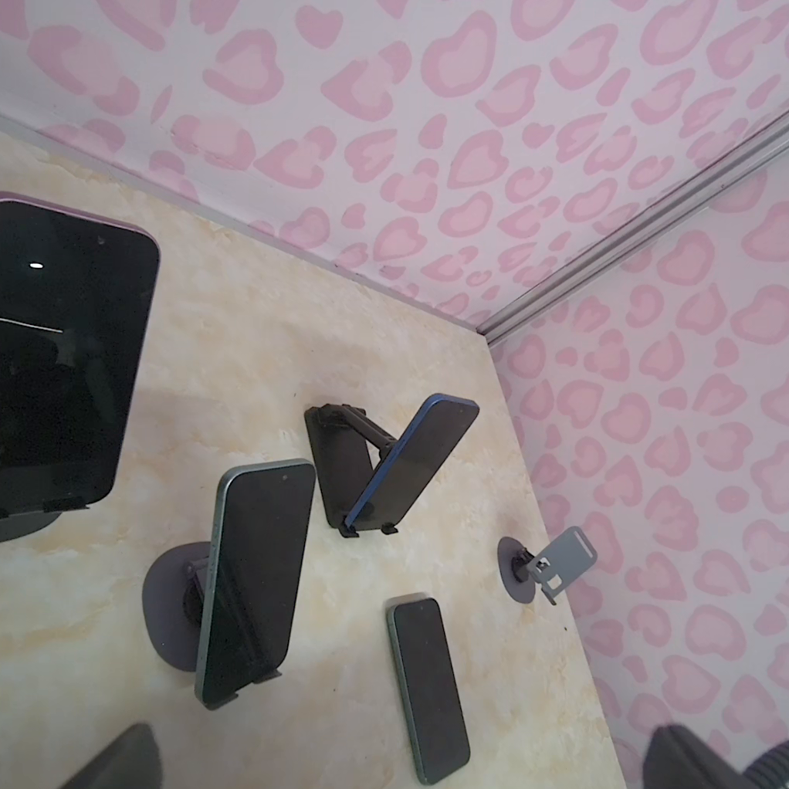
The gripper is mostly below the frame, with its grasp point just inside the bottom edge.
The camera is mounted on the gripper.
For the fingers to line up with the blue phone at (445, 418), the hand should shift 4.1 cm right.
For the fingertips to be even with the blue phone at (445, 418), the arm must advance 33.4 cm.
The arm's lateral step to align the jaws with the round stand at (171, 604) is 15.2 cm left.
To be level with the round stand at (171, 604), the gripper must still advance 21.3 cm.
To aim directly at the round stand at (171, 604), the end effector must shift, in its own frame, down.
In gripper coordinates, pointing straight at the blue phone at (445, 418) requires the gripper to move down.
